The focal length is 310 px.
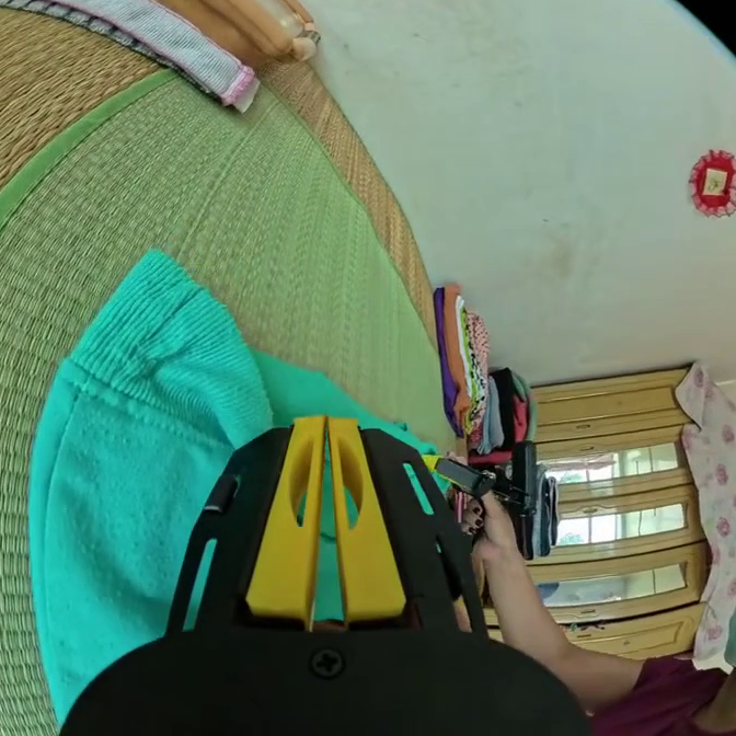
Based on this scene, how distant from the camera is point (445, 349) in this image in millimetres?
1116

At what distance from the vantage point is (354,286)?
46.1 centimetres

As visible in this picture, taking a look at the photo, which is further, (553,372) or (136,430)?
(553,372)

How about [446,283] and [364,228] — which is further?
[446,283]

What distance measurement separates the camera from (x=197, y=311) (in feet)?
0.434

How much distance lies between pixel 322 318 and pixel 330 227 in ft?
0.523

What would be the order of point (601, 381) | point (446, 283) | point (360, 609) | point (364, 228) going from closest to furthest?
point (360, 609)
point (364, 228)
point (446, 283)
point (601, 381)

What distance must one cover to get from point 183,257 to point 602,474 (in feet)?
7.775

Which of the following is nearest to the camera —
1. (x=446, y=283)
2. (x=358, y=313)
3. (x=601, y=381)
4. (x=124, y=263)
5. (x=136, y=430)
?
(x=136, y=430)

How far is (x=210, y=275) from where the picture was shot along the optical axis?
0.659 feet

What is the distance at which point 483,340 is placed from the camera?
1170 mm

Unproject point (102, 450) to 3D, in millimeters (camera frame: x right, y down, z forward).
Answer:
(-106, 29, 90)

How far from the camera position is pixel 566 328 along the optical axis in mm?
1450

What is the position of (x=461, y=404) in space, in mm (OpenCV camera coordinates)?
(325, 119, 1039)

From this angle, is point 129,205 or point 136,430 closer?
point 136,430

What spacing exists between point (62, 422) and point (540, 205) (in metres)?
1.172

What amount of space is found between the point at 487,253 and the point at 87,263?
119.1 cm

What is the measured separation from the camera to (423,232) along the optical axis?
39.90 inches

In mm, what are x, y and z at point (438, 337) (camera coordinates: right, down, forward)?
(266, -117, 1158)

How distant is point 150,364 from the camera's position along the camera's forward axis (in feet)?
0.380

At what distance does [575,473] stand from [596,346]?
834 mm

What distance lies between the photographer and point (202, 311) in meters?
0.134
